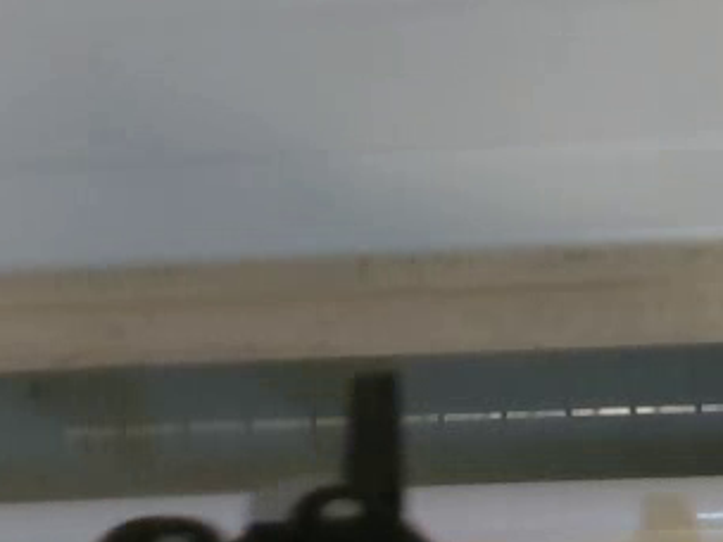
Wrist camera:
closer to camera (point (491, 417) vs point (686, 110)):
point (686, 110)
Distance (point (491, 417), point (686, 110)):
29.1 cm
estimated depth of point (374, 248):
27.9 cm
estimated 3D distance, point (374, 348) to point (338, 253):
3.4 cm
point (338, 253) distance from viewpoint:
27.9 cm
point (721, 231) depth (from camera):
27.8 cm
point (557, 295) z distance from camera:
29.1 cm
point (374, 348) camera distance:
30.6 cm
